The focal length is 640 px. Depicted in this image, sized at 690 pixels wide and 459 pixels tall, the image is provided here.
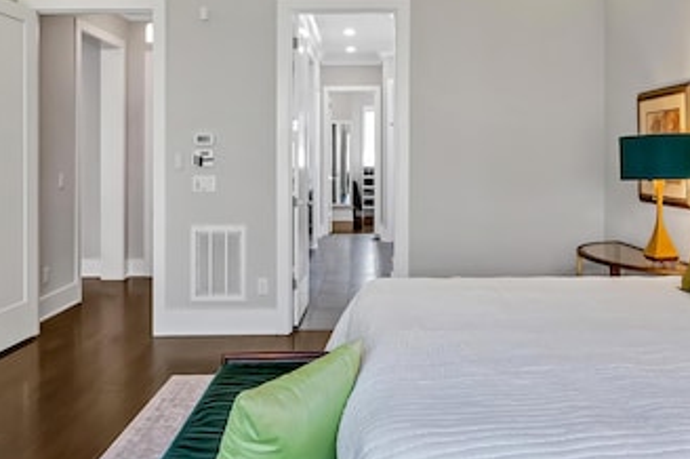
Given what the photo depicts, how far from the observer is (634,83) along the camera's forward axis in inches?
154

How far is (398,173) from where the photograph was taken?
4548 mm

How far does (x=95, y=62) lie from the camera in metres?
6.35

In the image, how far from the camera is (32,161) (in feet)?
14.3

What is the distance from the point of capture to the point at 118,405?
335cm

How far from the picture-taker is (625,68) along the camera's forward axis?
4.03 metres

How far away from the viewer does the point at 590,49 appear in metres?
4.35

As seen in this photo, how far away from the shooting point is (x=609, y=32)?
4.28m

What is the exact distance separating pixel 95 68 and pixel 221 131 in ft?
8.75

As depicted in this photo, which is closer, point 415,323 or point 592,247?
point 415,323

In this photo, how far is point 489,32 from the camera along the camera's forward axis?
14.3ft

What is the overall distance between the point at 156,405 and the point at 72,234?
2838mm

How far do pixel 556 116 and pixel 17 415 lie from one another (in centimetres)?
371

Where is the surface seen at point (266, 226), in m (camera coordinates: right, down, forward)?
(-0.55, -0.04, 4.55)

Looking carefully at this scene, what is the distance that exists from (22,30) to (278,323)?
8.59ft

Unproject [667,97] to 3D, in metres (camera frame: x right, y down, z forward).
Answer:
(1.80, -0.74, 3.46)

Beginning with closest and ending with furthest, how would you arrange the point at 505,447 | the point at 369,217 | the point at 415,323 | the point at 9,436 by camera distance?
the point at 505,447, the point at 415,323, the point at 9,436, the point at 369,217

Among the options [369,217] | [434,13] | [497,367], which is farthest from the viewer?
[369,217]

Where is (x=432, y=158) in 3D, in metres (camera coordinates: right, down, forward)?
(0.62, -0.51, 4.49)

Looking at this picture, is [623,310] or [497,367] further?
[623,310]

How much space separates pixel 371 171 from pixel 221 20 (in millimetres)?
7850

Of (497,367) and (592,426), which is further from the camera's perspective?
(497,367)

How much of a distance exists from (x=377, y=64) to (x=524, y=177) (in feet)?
19.6
